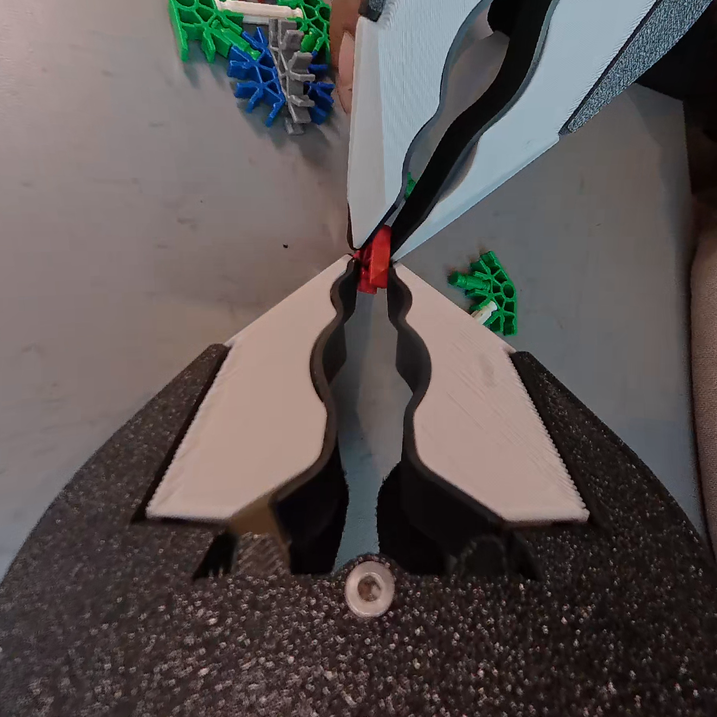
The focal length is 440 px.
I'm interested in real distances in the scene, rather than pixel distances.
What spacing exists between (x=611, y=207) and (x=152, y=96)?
23.8 cm

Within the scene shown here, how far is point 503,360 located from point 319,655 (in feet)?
0.208

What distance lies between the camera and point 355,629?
5.2 centimetres

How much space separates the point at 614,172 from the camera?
0.245m

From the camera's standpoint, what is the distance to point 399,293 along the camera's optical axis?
0.393ft

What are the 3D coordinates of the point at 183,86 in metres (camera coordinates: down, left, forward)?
(-0.092, 0.058, 0.139)

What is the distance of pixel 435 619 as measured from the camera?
53 mm

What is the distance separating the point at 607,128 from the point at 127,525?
0.308m

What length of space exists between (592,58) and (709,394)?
0.712 feet

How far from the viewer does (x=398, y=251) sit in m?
0.142

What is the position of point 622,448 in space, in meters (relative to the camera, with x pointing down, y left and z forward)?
(0.015, -0.045, 0.075)

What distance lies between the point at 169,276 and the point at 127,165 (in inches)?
1.42

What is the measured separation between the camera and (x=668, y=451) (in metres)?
0.234

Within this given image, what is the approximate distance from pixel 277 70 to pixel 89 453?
0.135m

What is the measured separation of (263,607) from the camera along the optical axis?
2.14 inches

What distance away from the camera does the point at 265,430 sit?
80 mm

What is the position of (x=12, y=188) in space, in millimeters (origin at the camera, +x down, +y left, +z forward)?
(-47, 93, 117)

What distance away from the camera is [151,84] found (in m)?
0.135
